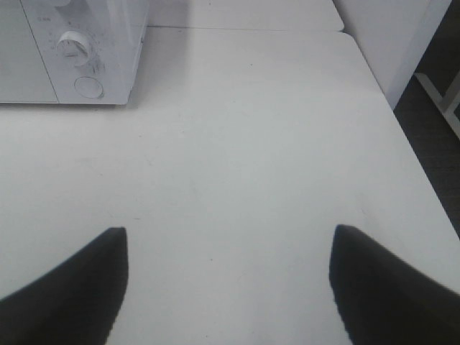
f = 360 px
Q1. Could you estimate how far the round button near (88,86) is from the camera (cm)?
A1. About 48.0 centimetres from the camera.

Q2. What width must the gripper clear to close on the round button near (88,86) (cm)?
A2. Maybe 3.6 centimetres.

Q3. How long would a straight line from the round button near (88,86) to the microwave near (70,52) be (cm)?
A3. Approximately 6.4 centimetres.

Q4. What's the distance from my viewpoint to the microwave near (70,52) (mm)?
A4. That's 423 millimetres.

